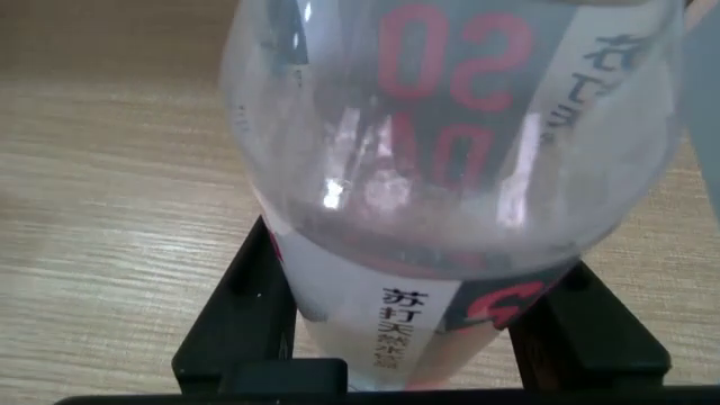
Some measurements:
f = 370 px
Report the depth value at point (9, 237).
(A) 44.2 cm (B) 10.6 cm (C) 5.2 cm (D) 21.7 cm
(D) 21.7 cm
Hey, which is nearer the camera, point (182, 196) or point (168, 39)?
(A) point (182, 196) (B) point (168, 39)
(A) point (182, 196)
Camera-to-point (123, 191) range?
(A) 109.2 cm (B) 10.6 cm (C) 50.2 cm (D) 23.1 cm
(D) 23.1 cm
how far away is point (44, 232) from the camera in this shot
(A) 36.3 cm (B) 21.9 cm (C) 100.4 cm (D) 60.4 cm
(B) 21.9 cm
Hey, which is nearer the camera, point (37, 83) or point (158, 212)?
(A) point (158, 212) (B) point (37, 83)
(A) point (158, 212)
